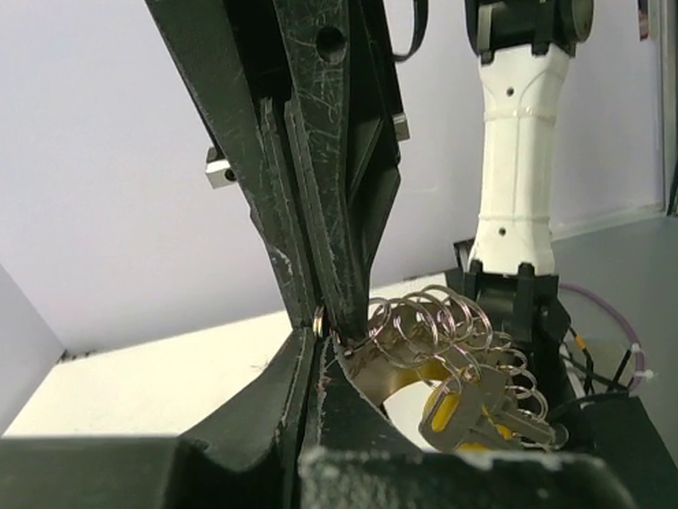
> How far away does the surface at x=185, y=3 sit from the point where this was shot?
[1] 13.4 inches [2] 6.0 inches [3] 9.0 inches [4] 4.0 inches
[2] 6.0 inches
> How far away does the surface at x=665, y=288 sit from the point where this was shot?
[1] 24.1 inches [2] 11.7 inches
[1] 24.1 inches
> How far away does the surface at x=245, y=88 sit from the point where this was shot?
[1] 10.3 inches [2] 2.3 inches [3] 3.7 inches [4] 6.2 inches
[4] 6.2 inches
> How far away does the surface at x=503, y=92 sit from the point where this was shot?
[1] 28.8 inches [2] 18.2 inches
[2] 18.2 inches
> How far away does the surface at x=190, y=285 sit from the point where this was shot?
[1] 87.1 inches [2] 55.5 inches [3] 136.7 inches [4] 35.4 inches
[4] 35.4 inches
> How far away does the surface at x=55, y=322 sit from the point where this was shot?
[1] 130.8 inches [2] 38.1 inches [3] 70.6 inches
[2] 38.1 inches
